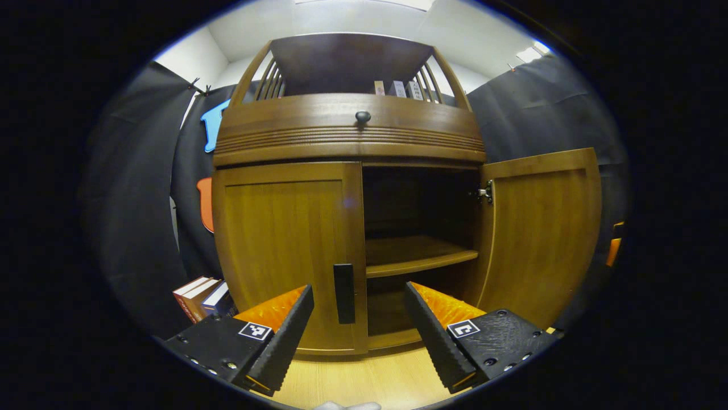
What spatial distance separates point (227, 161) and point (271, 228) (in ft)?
0.50

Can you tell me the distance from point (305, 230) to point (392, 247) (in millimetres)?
273

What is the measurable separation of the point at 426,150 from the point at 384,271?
10.09 inches

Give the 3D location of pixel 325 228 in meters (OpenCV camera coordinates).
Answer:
(-0.055, 0.036, 0.277)

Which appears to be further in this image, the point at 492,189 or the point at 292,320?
the point at 492,189

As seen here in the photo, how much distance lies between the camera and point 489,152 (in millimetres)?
843

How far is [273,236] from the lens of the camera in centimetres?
26.5

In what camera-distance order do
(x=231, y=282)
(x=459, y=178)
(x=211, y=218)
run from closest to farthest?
(x=231, y=282), (x=459, y=178), (x=211, y=218)

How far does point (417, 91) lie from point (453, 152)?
41.4 cm

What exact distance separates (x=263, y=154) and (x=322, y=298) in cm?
29.7

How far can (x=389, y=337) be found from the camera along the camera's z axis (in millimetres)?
389

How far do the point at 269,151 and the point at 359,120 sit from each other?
156mm

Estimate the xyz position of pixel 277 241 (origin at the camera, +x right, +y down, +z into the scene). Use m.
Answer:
(-0.135, 0.060, 0.267)

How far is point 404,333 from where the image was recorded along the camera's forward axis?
0.40 m

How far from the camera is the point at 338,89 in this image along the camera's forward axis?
0.62 meters

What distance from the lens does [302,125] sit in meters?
0.26

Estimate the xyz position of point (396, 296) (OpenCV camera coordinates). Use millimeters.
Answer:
(143, 402, 643)

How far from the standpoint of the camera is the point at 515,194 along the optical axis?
0.24 m

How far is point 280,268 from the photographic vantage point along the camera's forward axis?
270 mm

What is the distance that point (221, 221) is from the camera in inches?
9.71

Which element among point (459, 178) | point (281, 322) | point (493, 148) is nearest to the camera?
point (281, 322)

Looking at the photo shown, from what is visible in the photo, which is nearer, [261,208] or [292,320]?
[292,320]

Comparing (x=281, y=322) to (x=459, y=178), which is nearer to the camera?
(x=281, y=322)
